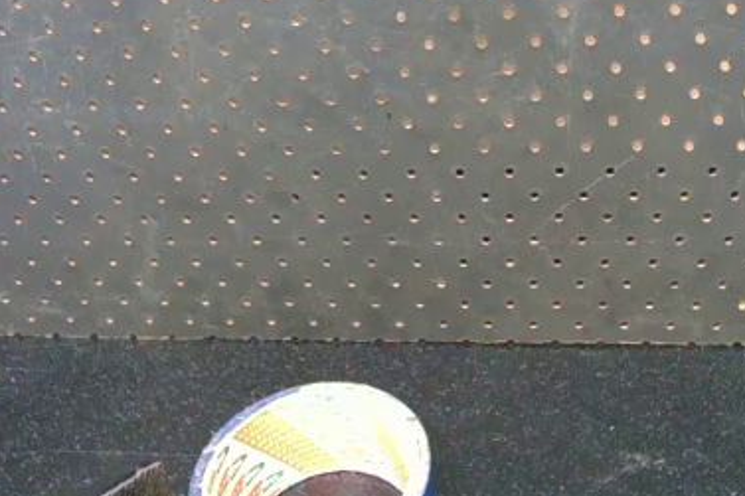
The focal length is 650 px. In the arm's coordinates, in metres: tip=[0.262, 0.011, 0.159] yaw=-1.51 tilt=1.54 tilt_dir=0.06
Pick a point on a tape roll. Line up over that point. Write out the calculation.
Tape roll: at (311, 481)
Where the gripper would land: below the image
Error right in the image ≈ -0.081 m
Error up in the image ≈ 0.136 m
Image right, in the arm's axes = (cos(yaw), sin(yaw)) = (cos(-1.51), sin(-1.51)) = (0.061, -0.998)
Image up, in the arm's axes = (-sin(yaw), cos(yaw)) = (0.998, 0.061)
Move = error right × image right + error up × image up = -0.081 × (0.061, -0.998) + 0.136 × (0.998, 0.061) = (0.131, 0.089) m
Goal = tip + move = (0.262, 0.011) + (0.131, 0.089) = (0.393, 0.100) m
Length of the move = √(0.131² + 0.089²) = 0.158 m
Lined up already (within 0.02 m)? 0.158 ≥ 0.02, so no
